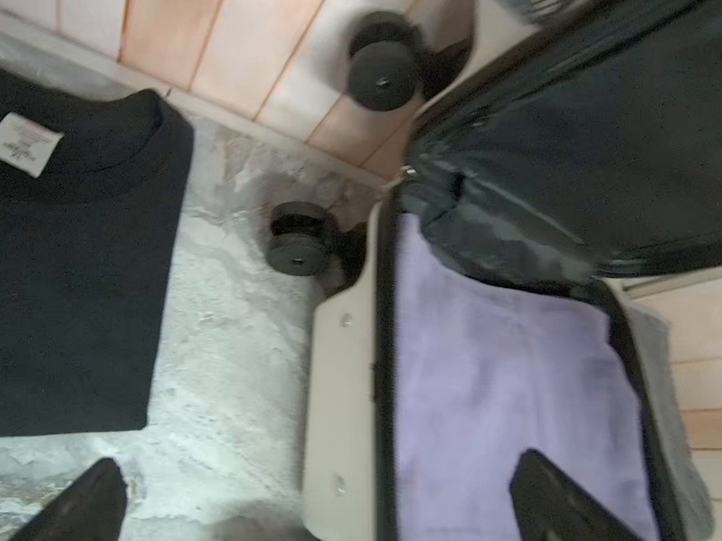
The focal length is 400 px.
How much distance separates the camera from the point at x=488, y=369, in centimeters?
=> 37.7
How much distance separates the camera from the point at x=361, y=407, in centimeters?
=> 27.0
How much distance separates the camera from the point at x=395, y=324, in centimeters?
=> 26.3
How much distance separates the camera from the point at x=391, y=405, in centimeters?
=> 24.0
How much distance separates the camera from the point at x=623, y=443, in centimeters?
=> 43.9
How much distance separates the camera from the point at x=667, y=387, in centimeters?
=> 67.7
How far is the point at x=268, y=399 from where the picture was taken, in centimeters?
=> 31.7
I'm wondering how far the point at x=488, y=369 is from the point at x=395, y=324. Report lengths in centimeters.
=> 15.4
